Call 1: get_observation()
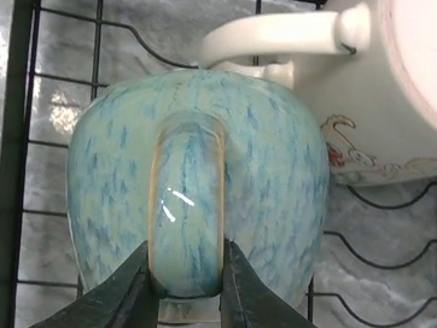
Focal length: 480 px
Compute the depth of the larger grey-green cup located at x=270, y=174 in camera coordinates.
156 millimetres.
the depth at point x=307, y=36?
180 millimetres.
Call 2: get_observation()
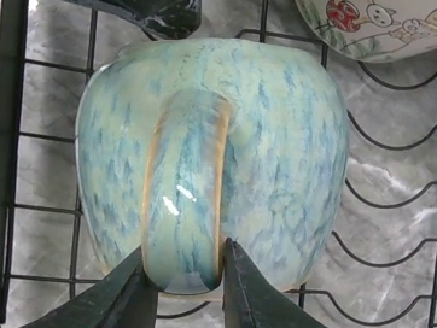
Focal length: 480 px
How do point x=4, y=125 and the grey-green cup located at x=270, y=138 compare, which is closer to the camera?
The grey-green cup located at x=270, y=138.
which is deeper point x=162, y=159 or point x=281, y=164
Point x=281, y=164.
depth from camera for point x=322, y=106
159 millimetres.
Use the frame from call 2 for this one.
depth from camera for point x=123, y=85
156 millimetres.
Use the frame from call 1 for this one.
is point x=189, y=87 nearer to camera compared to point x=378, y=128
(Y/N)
Y.
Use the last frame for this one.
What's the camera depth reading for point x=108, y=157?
155 millimetres.
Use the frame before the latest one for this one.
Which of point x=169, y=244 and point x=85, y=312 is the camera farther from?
Point x=169, y=244.
